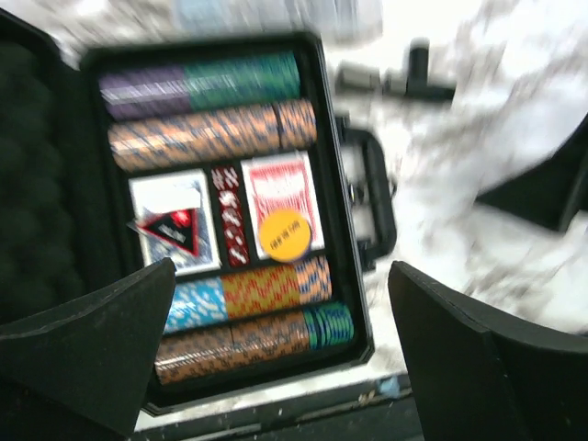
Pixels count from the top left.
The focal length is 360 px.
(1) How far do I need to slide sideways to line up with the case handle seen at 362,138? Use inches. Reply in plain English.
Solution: It's 2.8 inches right.
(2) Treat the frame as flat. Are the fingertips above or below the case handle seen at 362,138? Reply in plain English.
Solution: The fingertips appear below the case handle seen at 362,138 in the frame.
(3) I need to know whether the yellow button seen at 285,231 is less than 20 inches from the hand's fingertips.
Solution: yep
